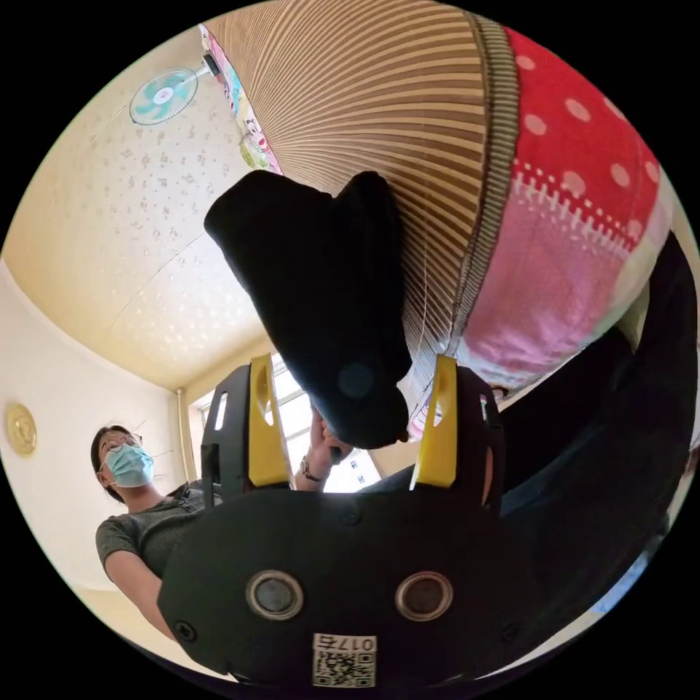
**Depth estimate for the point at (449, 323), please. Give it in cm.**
About 12.7 cm

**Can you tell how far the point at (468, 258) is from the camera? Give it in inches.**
About 3.1 in

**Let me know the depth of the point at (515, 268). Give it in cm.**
About 6.0 cm

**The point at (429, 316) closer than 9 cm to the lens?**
Nope

